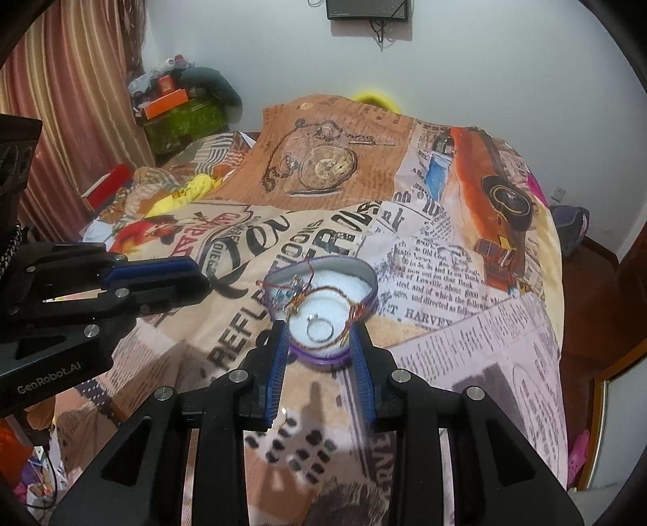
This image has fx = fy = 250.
What margin of depth does the spot at pixel (x=455, y=219) have over the spot at pixel (x=307, y=255) in centimeters? Reply in plain English.
I'd say 14.0 centimetres.

closer to camera: the spot at pixel (x=216, y=356) or the spot at pixel (x=402, y=166)? Reply in plain English.
The spot at pixel (x=216, y=356) is nearer the lens.

Which is closer to the camera if you compare the spot at pixel (x=201, y=243) and the spot at pixel (x=204, y=379)? Reply in plain English.
The spot at pixel (x=204, y=379) is in front.

What depth would a depth sensor at the camera report for the spot at pixel (x=407, y=182) in centimeters? Reply in plain English.
The spot at pixel (x=407, y=182) sits about 41.8 centimetres away.

Based on this photo, what's the distance between the spot at pixel (x=204, y=379) and the spot at pixel (x=307, y=255) in centimeters? Reply in plain English.
Somewhere around 16.3 centimetres.

Tell me how far it is between the spot at pixel (x=201, y=243) and the spot at pixel (x=402, y=166). (Unit: centimeters) Reply in plain English.
They're about 39.0 centimetres apart.

